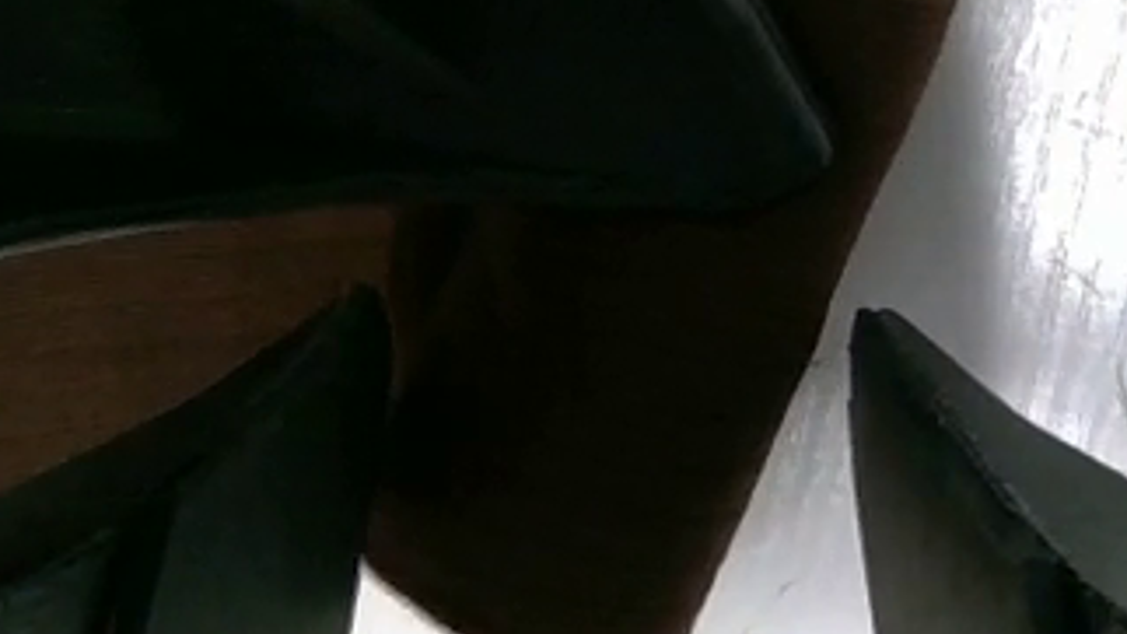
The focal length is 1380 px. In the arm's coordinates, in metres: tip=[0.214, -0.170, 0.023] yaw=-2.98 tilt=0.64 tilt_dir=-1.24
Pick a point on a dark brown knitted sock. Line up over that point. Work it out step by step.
Dark brown knitted sock: pixel (600, 369)
Spot straight below the gripper: (616, 333)
Error right in the picture ≈ 0.000 m
Error up in the picture ≈ 0.001 m
Picture right, in the arm's axes = (cos(yaw), sin(yaw)) = (cos(-2.98), sin(-2.98)) = (-0.987, -0.161)
Picture up, in the arm's axes = (-sin(yaw), cos(yaw)) = (0.161, -0.987)
Move = error right × picture right + error up × picture up = 0.000 × (-0.987, -0.161) + 0.001 × (0.161, -0.987) = (0.000, -0.001) m
Goal = tip + move = (0.214, -0.170) + (0.000, -0.001) = (0.214, -0.171) m
Distance to move = √(0.000² + (-0.001)²) = 0.001 m
Already lined up (within 0.02 m)? 0.001 < 0.02, so yes
